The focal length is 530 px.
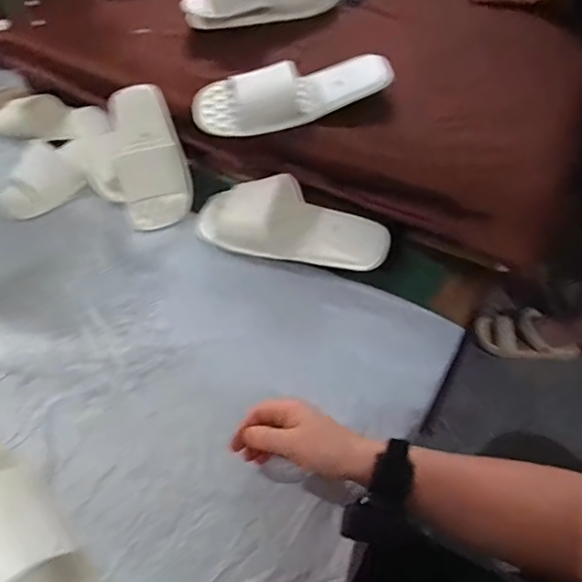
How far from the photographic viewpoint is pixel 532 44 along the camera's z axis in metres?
0.957

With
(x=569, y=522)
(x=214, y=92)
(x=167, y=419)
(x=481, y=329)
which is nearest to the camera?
(x=569, y=522)

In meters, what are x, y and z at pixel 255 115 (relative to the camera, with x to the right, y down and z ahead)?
(-0.049, -0.242, 0.726)

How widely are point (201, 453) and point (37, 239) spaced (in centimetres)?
40.6

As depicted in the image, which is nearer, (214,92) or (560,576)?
(560,576)

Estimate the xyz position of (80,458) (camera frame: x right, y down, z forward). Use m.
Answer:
(-0.228, 0.181, 0.571)

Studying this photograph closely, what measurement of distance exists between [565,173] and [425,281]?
2.140 feet

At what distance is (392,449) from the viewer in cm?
49.5

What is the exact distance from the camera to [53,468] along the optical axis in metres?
0.562

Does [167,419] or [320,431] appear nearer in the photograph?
[320,431]

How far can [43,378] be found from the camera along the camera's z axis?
2.062 ft

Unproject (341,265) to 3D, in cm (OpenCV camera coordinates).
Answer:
(6.5, -3.2, 67.8)

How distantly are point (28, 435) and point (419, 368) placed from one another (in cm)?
44.9

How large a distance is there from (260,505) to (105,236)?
43.5 cm

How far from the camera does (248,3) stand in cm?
83.8

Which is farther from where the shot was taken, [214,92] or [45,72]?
[45,72]

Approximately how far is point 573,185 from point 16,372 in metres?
1.146

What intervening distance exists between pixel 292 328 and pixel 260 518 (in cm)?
22.9

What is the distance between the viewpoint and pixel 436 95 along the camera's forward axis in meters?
0.734

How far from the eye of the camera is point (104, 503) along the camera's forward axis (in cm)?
54.8

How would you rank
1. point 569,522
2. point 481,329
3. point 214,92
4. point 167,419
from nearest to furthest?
point 569,522 < point 167,419 < point 214,92 < point 481,329

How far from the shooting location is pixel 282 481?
560 mm

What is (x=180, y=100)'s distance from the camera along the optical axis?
80.4cm
